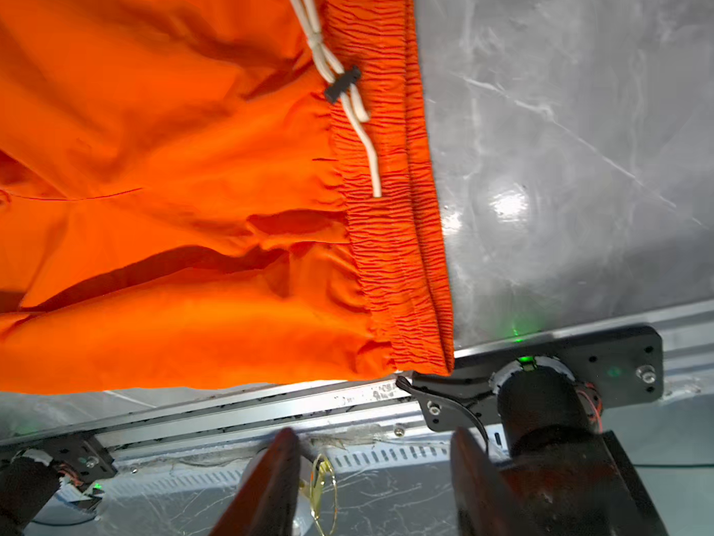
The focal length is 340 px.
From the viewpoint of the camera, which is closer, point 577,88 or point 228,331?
point 577,88

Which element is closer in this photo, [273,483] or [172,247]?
[273,483]

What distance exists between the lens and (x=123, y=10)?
8.20 inches

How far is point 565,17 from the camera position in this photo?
181 millimetres

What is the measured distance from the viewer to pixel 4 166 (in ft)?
0.869

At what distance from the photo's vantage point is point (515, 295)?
0.882 feet

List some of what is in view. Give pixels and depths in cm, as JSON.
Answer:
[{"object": "loose white drawstring", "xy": [374, 172], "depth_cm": 22.2}]

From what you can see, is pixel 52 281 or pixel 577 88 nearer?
pixel 577 88

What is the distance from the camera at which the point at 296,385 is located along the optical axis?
0.352 m

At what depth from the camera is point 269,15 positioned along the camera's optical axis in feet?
0.658

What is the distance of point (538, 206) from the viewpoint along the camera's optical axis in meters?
0.233

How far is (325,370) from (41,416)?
0.402 metres

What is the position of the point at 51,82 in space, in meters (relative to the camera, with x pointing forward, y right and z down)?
(0.235, -0.207, -0.118)

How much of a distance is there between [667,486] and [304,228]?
0.412m

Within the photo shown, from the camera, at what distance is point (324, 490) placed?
0.413 metres

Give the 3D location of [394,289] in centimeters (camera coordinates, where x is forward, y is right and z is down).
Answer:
(26.0, 3.0, 1.5)

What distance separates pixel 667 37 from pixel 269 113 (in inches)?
9.13

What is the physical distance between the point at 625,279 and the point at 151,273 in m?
0.379
